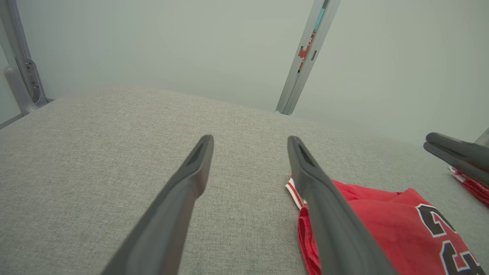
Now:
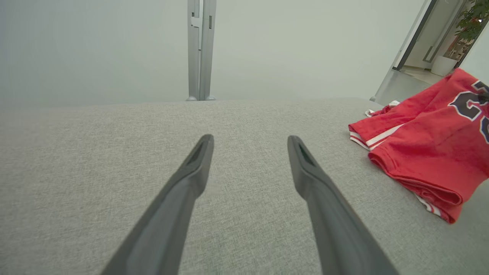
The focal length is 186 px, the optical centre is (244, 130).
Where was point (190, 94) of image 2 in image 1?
[277, 109]
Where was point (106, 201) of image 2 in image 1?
[257, 165]
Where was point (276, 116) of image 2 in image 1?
[363, 146]
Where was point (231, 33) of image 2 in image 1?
[328, 66]
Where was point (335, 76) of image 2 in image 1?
[419, 124]
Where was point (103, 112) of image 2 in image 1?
[237, 108]
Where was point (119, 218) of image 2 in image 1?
[267, 176]
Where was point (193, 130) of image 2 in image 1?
[300, 137]
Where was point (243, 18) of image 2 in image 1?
[343, 56]
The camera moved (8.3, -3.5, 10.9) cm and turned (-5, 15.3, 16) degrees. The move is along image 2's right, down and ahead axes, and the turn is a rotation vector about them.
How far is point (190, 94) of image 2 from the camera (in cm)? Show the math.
Same point in image 1: (277, 109)
Lens distortion: small
With the camera's turn undone = (277, 109) rotated by (5, -15.3, -16) degrees = (218, 91)
Disparity in x = 218 - 190 = 28 px
Pixels from centre = 218 - 244 = -26 px
Depth = (focal length * move right - pixels from centre * move ahead) / disparity = (186 * 8.3 - (-26) * 10.9) / 28 = (1543.8 - (-283.4)) / 28 = 1827.2 / 28 = 65.3 cm
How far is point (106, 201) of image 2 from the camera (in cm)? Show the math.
Same point in image 1: (257, 165)
Lens distortion: too large to triangulate
Depth ~ 16.3 cm
